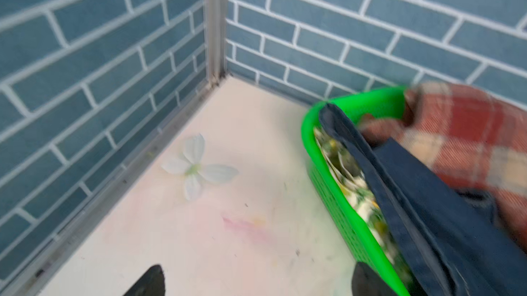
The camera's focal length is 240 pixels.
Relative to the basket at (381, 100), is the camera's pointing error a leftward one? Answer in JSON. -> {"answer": "yes"}
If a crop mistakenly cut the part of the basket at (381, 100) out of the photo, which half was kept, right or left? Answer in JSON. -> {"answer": "left"}
